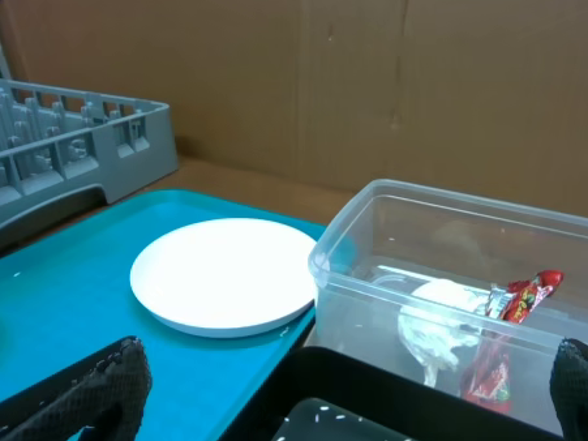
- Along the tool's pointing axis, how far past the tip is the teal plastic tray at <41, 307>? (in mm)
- About 226 millimetres.
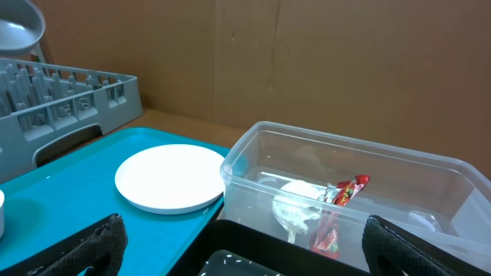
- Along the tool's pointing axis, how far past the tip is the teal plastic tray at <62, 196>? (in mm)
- About 225 millimetres.
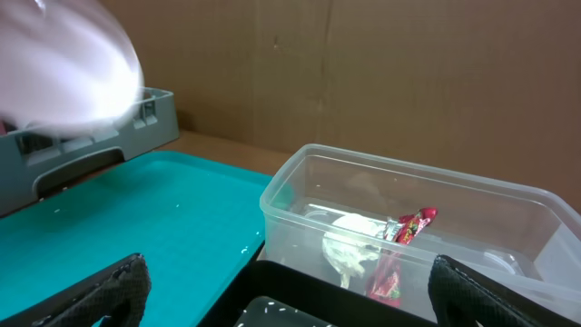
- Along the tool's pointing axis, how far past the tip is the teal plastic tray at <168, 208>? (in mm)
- About 292 millimetres.
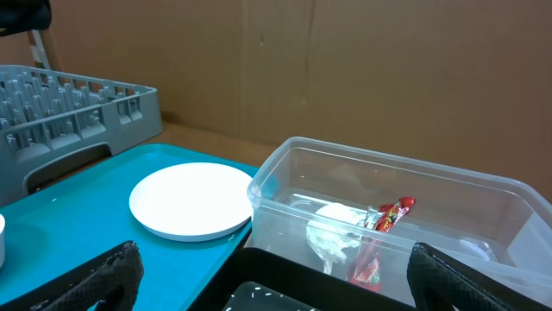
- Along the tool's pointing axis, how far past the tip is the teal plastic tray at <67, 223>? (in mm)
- About 222 millimetres.
